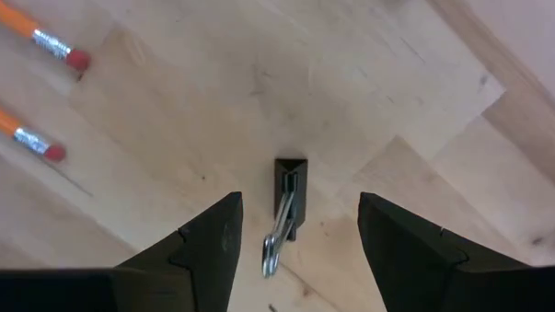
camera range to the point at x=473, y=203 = 14 centimeters
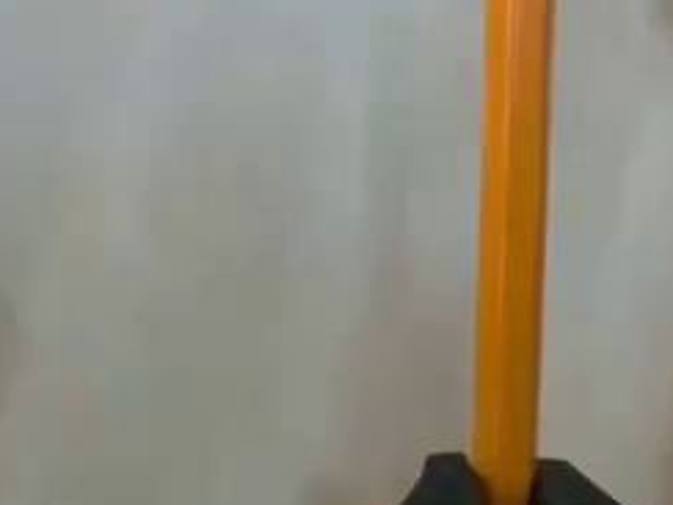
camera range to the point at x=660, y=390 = 16 centimeters
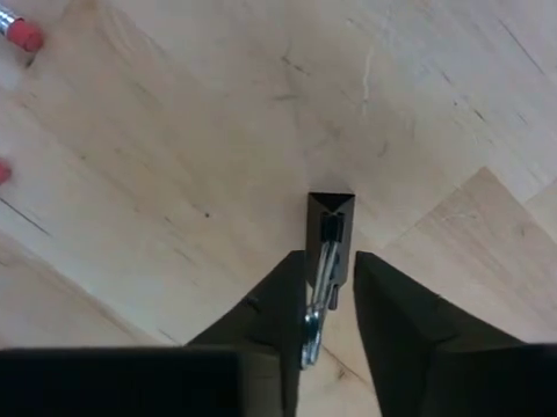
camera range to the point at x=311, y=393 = 16 centimeters
